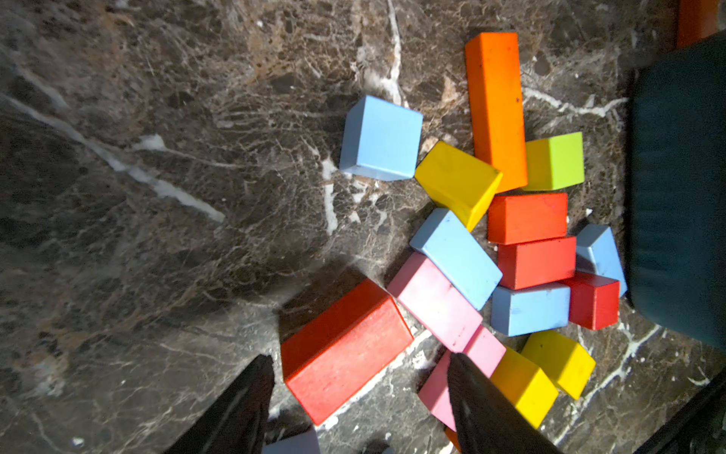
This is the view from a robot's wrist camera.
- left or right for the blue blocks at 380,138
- Going by the photo, right.
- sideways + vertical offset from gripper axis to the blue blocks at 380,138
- The gripper should go 11mm to the right and 67mm up.
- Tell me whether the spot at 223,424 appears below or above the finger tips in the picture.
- The spot at 223,424 appears below the finger tips in the picture.
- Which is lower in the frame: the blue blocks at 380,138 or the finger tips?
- The finger tips are lower in the frame.
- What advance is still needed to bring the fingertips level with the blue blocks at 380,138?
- Around 55mm to go.
